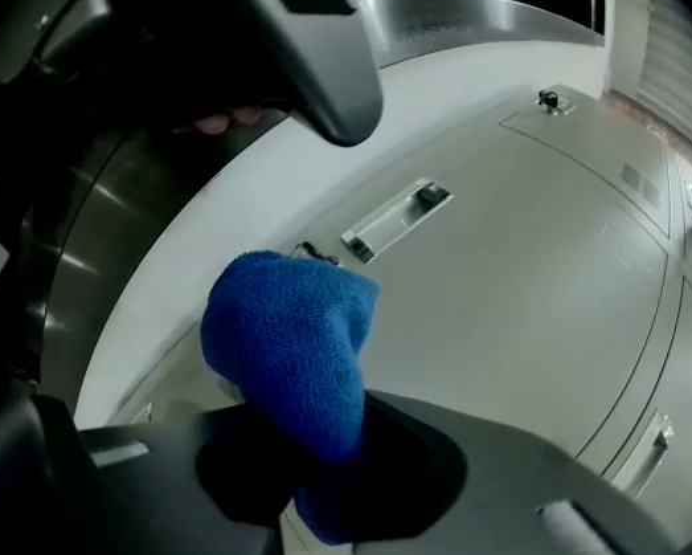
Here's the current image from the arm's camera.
Is pixel 371,345 nearer than 10 centimetres to the camera or not?
Answer: no
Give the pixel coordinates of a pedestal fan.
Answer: There isn't a pedestal fan in this view.
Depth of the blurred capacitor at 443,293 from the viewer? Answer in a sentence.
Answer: I can't spot any blurred capacitor.
How much distance separates the camera from pixel 332,254? Answer in a sentence.
Answer: Pixel 332,254 appears at a camera distance of 18 centimetres.
